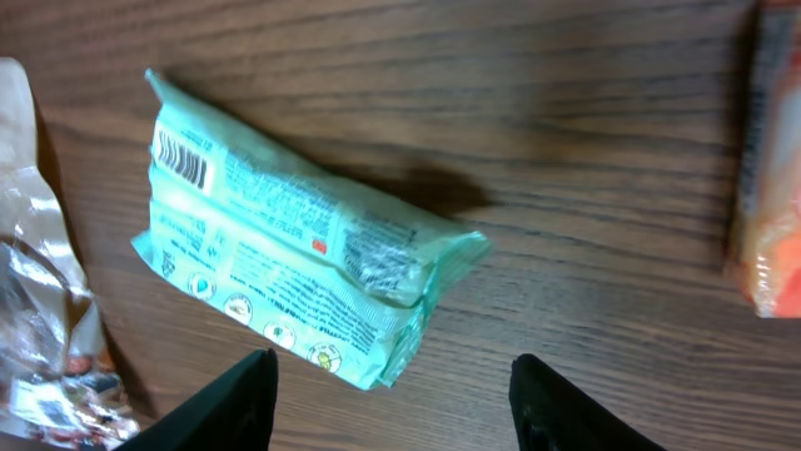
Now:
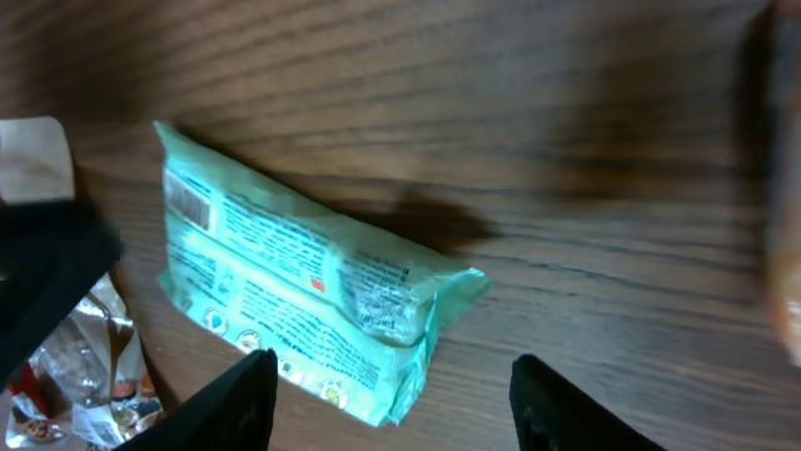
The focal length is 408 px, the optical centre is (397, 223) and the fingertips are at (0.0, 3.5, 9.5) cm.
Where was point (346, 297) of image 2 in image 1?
[351, 257]
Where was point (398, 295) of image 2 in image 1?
[404, 255]
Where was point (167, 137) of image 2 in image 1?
[161, 88]
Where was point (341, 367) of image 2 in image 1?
[334, 331]
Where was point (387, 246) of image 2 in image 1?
[395, 208]
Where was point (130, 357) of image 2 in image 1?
[87, 330]
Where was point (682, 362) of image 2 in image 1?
[652, 324]
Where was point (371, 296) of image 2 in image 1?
[376, 256]
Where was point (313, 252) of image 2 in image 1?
[320, 211]
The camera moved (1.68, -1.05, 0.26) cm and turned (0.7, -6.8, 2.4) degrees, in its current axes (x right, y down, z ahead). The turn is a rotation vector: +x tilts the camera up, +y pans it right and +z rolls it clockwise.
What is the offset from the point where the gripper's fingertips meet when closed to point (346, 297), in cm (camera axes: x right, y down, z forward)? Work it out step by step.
Match in image 1: (351, 257)
Lens distortion: small
Corrected for the turn = (351, 257) rotated by (-0.7, 6.8, -2.4) degrees = (401, 263)
Shift in x = 401 - 346 = 55 px
Pixels from centre = 401 - 397 = 4 px
Depth = (focal length * move right - pixels from centre * move ahead) / shift = (408 * 1.68 - 4 * 0.26) / 55 = (685.44 - 1.04) / 55 = 684.4 / 55 = 12.4 cm
Right of the camera = (x - centre x) * depth / focal length = (346 - 397) * 12.4 / 408 = -1.6 cm
Down from the camera = (y - centre y) * depth / focal length = (297 - 223) * 12.4 / 408 = 2.2 cm
From the fingertips = (right, down, depth) - fingertips = (-1.6, 2.2, 12.4) - (0.0, 3.5, 9.5) = (-1.6, -1.3, 2.9) cm
Between the fingers? no
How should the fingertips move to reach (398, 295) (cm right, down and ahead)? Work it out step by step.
Match in image 1: (404, 255)
Lens distortion: small
Corrected for the turn = (404, 255) rotated by (-0.7, 6.8, -2.4) degrees = (454, 259)
Shift in x = 454 - 398 = 56 px
Pixels from centre = 454 - 397 = 57 px
Depth = (focal length * move right - pixels from centre * move ahead) / shift = (408 * 1.68 - 57 * 0.26) / 56 = (685.44 - 14.82) / 56 = 670.62 / 56 = 12.0 cm
Right of the camera = (x - centre x) * depth / focal length = (398 - 397) * 12.0 / 408 = 0.0 cm
Down from the camera = (y - centre y) * depth / focal length = (295 - 223) * 12.0 / 408 = 2.1 cm
From the fingertips = (right, down, depth) - fingertips = (0.0, 2.1, 12.0) - (0.0, 3.5, 9.5) = (0.0, -1.4, 2.5) cm
Between the fingers? no
